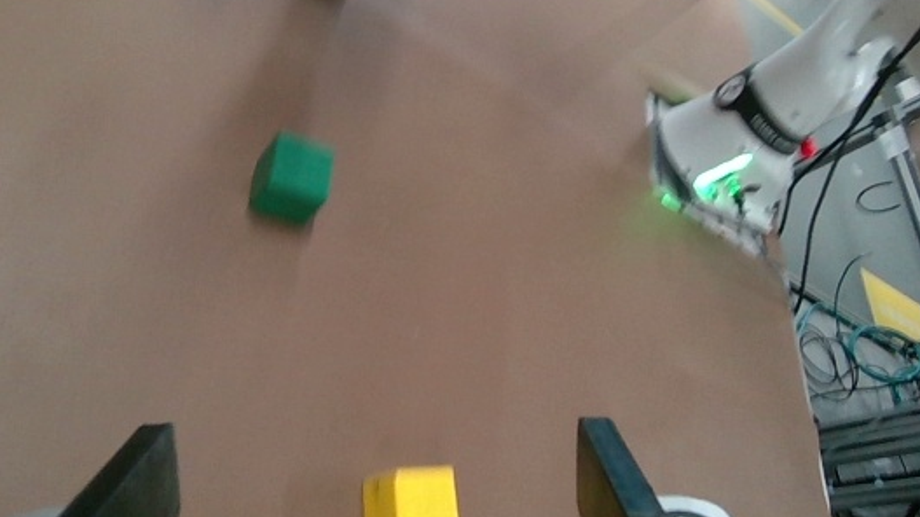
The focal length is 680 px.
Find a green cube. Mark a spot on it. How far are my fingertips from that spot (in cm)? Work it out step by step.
Where the fingertips would meet: at (380, 432), depth ~ 16.4 cm
Green cube: at (292, 179), depth ~ 52.8 cm
Ahead = object depth - fingertip depth = 52.8 - 16.4 = 36.4 cm
Right of the fingertips ~ -9.1 cm
Down from the fingertips ~ -6.1 cm
Straight-line distance = sqrt(ahead**2 + right**2 + down**2) = sqrt(36.4**2 + (-9.1)**2 + (-6.1)**2) = 38.0 cm
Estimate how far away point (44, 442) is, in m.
0.402
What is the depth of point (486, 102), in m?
0.788
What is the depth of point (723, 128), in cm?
89.3
